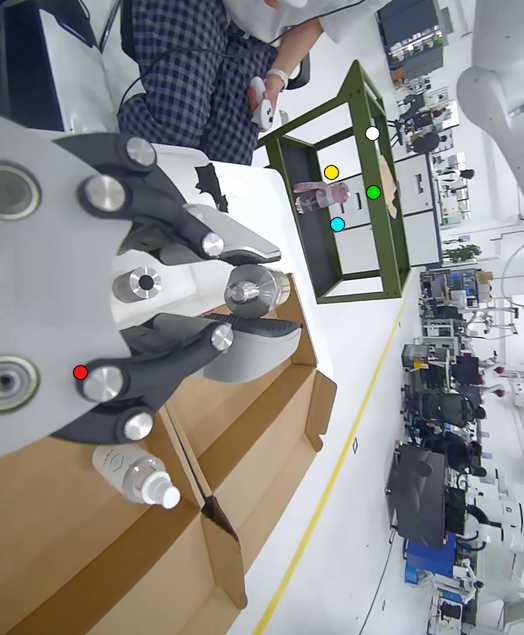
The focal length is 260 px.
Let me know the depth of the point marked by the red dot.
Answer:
5.7 cm
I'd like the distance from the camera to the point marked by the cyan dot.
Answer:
207.5 cm
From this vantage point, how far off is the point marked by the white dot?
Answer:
68.7 cm
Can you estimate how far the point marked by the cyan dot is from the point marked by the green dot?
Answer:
142.2 cm
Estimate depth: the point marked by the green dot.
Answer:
74.5 cm
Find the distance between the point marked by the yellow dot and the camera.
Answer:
249.2 cm
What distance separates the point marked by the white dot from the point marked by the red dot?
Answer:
92.3 cm
